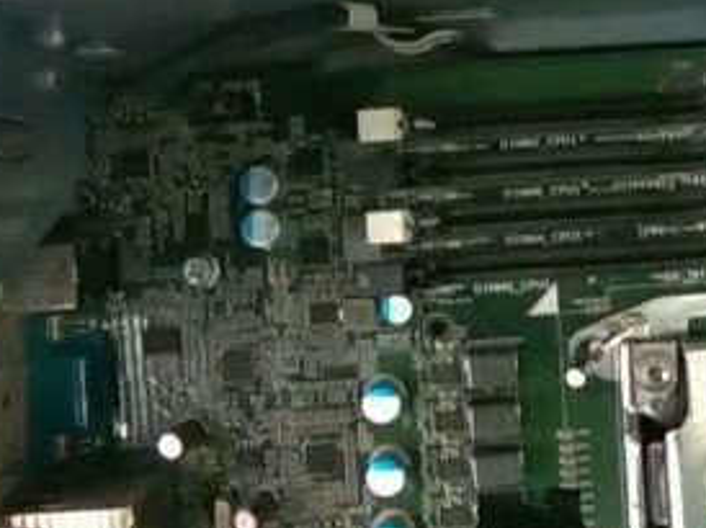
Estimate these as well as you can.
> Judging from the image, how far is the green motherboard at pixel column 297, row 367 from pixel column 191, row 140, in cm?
5.3 cm
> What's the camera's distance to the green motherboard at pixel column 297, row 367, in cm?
22.3 cm
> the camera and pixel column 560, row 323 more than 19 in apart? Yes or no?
no
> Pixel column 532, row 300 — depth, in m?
0.217 m
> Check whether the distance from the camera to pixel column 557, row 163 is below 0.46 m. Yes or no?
yes
